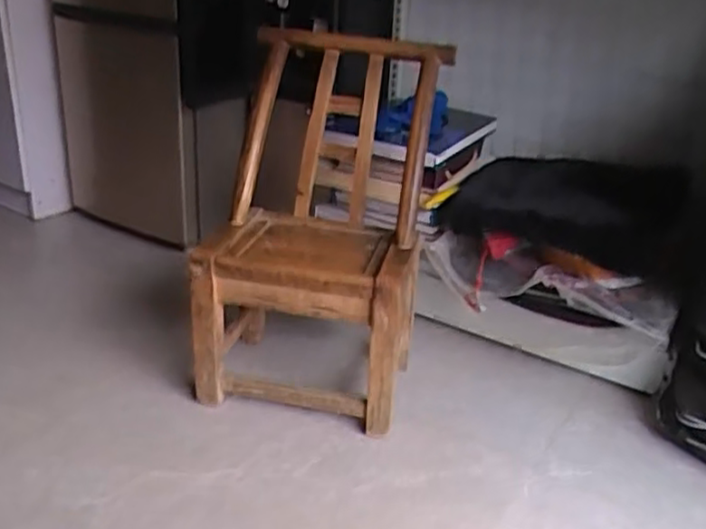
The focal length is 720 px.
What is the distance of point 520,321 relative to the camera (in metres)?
1.489

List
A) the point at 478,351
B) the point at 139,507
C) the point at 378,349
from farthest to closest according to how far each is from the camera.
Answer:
the point at 478,351 > the point at 378,349 > the point at 139,507

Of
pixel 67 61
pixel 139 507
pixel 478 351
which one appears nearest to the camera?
pixel 139 507

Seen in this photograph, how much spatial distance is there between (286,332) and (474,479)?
2.052 ft

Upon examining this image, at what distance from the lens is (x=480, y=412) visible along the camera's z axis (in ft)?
4.815

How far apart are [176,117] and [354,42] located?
0.665 metres

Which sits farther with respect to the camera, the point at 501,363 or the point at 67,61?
the point at 67,61

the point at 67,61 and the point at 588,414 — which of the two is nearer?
the point at 588,414

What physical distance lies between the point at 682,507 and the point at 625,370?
0.258m

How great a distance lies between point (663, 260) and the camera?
1426 millimetres

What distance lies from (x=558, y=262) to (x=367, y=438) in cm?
52.1

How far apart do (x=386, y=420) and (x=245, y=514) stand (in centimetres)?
28.9

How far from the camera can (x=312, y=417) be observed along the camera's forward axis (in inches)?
55.01

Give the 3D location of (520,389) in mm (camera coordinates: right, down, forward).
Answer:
(349, 259, 1498)

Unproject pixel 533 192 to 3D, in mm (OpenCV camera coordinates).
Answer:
(369, -147, 1472)

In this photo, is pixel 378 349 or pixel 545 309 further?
pixel 545 309

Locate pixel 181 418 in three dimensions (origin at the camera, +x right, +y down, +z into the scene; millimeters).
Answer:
(-334, 301, 1404)

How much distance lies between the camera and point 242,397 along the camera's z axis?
1425 millimetres

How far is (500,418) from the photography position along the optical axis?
4.691ft

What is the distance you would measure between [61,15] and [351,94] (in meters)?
0.987

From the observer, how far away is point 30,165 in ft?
6.862

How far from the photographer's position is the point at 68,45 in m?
1.949

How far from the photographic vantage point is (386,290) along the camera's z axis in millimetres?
1177
